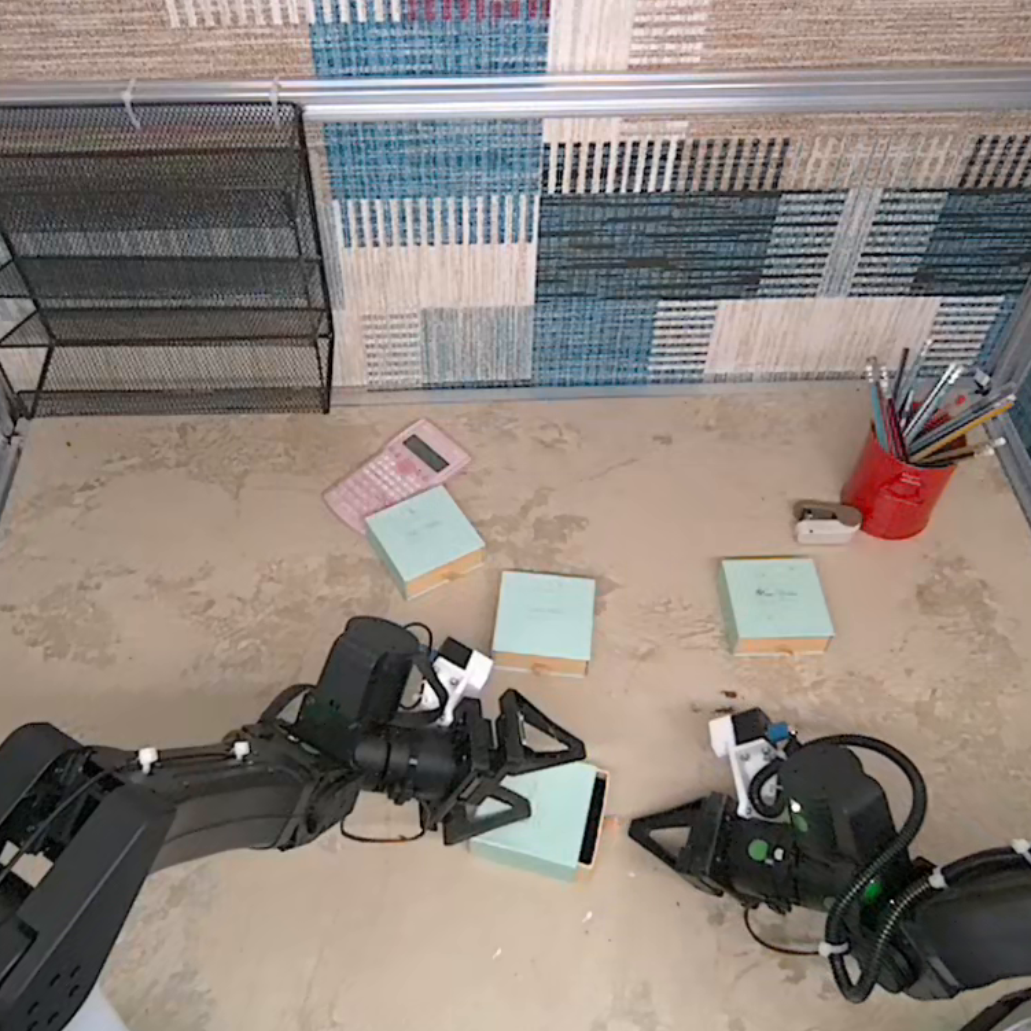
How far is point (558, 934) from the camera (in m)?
0.846
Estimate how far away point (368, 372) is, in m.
1.245
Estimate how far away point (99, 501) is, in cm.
114.2
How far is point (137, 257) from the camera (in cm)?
112.1
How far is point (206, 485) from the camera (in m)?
1.149
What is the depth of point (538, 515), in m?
1.121
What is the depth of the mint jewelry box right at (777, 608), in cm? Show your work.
Real span ~ 10.2 cm
Opposite edges: (777, 556), (777, 659)
Apparent span = 659 - 556 = 103 px
Focal length ~ 1040 px
Depth = focal length * real span / apparent span = 1040 * 10.2 / 103 = 103.0 cm
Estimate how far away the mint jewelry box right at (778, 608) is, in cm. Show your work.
Real span ~ 11.1 cm
Opposite edges: (720, 608), (835, 608)
Apparent span = 835 - 720 = 115 px
Depth = focal length * real span / apparent span = 1040 * 11.1 / 115 = 100.4 cm
